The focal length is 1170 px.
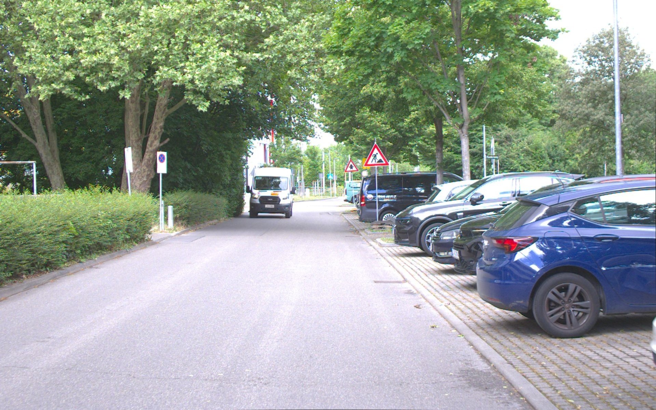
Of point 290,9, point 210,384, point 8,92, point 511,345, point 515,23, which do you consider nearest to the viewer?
point 210,384

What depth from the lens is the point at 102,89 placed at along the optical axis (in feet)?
146

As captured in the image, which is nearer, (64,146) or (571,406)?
(571,406)

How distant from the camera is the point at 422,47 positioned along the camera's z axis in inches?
1094

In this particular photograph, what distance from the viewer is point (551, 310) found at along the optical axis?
36.3 ft

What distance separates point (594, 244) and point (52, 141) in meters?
38.0

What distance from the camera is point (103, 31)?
3679 cm

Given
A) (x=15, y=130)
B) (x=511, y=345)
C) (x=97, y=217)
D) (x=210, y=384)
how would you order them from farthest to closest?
(x=15, y=130)
(x=97, y=217)
(x=511, y=345)
(x=210, y=384)

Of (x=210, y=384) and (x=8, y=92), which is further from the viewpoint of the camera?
(x=8, y=92)

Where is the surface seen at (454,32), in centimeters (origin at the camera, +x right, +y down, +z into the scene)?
(333, -431, 3027)

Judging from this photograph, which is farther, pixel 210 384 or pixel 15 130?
pixel 15 130

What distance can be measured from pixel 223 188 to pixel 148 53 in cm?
1874

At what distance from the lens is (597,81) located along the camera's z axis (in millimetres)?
52735

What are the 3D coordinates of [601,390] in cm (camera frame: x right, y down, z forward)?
(203, 139, 865)

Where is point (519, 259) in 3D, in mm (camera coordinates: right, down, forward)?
(1857, 563, 11241)

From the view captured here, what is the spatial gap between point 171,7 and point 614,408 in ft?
103

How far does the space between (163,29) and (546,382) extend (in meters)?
29.7

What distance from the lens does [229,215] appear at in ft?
167

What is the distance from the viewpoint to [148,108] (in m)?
43.5

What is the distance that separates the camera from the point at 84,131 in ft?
160

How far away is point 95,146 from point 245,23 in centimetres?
1361

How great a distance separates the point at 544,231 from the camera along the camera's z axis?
11248mm

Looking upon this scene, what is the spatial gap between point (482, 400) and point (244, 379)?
2.00 m
